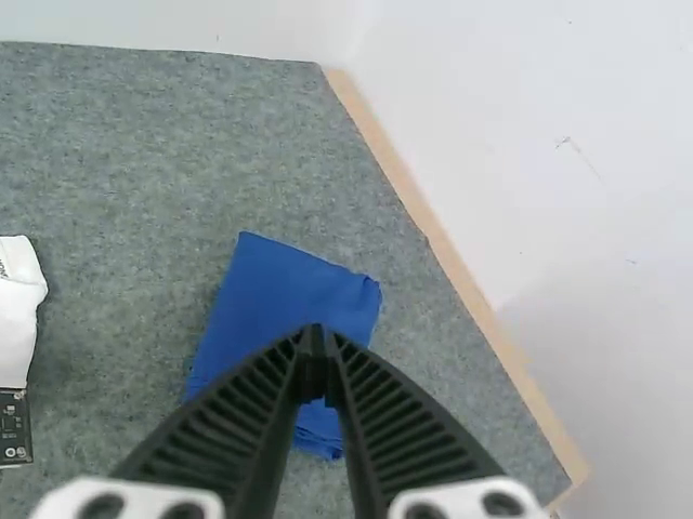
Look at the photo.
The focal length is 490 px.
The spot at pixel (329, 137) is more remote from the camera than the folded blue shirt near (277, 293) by 0.177 m.
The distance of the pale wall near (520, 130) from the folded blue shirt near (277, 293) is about 0.305 m.
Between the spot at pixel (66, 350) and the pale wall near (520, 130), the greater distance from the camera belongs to the pale wall near (520, 130).
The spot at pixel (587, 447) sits 0.534 m from the camera.
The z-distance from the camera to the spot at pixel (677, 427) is 0.460 m.
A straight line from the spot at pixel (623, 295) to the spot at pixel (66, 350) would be 0.478 m long.
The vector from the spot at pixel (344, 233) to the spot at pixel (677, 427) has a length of 0.366 m.
